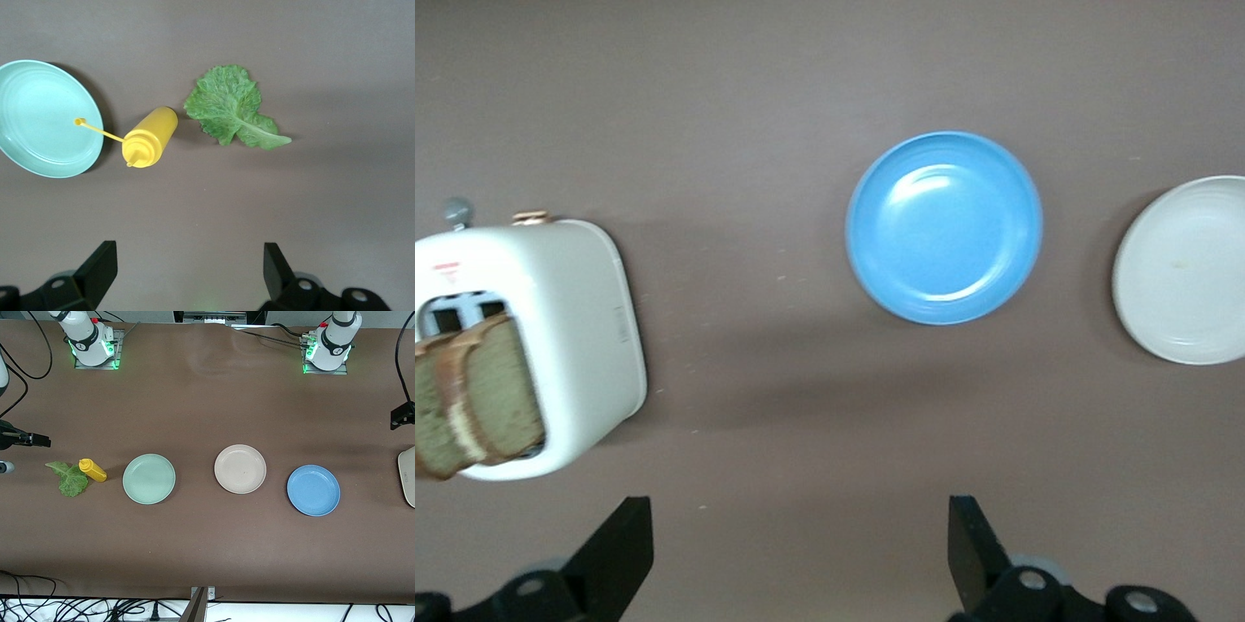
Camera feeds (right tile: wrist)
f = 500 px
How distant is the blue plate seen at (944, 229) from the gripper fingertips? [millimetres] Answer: 421
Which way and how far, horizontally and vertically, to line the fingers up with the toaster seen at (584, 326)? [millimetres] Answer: left by 221, up by 27
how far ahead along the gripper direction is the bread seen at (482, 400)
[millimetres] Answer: 209
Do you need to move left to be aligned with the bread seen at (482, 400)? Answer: Yep
